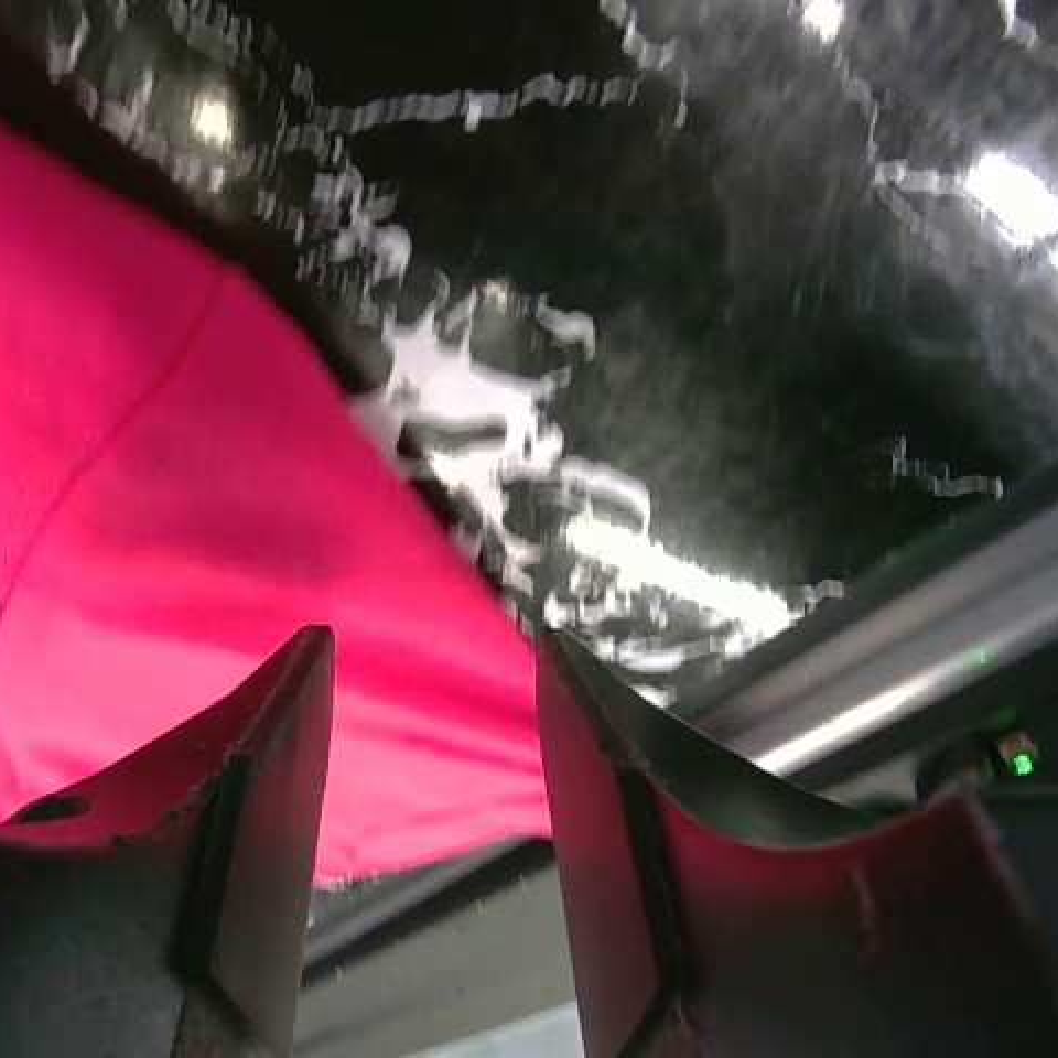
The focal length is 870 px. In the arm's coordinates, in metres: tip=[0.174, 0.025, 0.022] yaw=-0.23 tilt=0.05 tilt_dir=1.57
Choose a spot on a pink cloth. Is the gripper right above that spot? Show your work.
Pink cloth: at (49, 479)
Spot straight below the gripper: (434, 582)
Offset right in the image: about -0.058 m
Offset up in the image: about 0.034 m
Image right, in the arm's axes = (cos(yaw), sin(yaw)) = (cos(-0.23), sin(-0.23)) = (0.974, -0.228)
Image up, in the arm's axes = (-sin(yaw), cos(yaw)) = (0.228, 0.974)
Move = offset right * image right + offset up * image up = -0.058 * (0.974, -0.228) + 0.034 * (0.228, 0.974) = (-0.049, 0.046) m
Target = tip + move = (0.174, 0.025) + (-0.049, 0.046) = (0.125, 0.071) m
Distance to move = sqrt((-0.049)^2 + 0.046^2) = 0.067 m
Lined up (within 0.02 m)? 0.067 >= 0.02, so no
